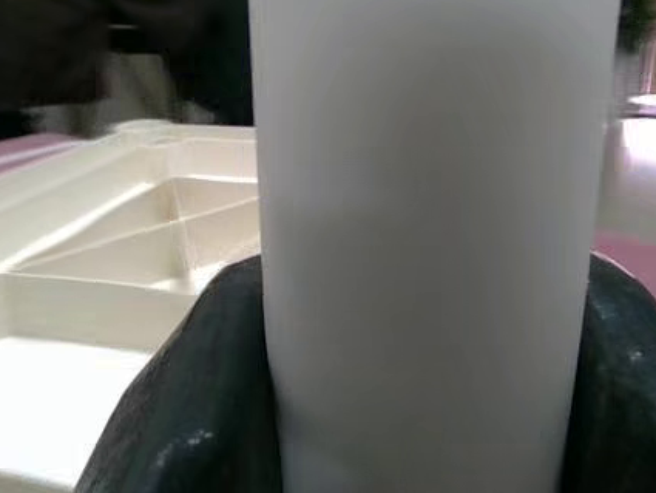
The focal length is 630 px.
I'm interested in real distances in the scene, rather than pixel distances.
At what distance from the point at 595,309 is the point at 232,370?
0.129ft

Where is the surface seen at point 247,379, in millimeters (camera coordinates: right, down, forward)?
(-8, 13, 63)

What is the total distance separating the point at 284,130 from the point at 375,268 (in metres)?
0.016

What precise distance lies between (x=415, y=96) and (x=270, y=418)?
0.121 ft

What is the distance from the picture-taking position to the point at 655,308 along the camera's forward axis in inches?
2.67

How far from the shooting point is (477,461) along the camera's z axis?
0.207 ft

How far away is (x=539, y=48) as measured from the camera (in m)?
0.053

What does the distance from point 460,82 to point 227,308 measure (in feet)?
0.117

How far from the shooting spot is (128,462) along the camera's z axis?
2.23 inches

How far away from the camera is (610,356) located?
62 millimetres

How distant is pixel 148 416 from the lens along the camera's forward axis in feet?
0.194

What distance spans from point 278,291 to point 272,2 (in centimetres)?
2.9

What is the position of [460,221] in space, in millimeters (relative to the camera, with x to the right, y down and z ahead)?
(12, -2, 55)

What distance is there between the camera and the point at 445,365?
0.059 metres

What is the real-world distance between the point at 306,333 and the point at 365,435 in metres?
0.012

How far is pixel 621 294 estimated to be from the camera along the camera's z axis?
0.225 ft

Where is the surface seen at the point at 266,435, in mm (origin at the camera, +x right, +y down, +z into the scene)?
(-7, 20, 66)

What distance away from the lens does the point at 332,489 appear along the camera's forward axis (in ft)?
0.222
